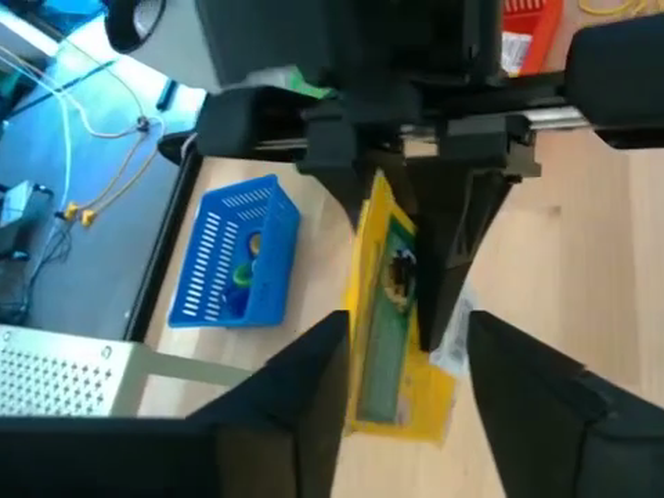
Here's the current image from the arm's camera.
The spot at pixel column 108, row 184 lies at roughly 285.4 centimetres from the camera.
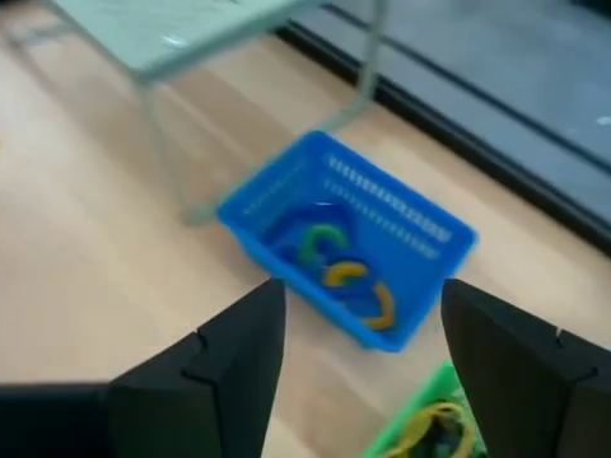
The spot at pixel column 280, row 305 lies at roughly 9.1 centimetres from the camera.
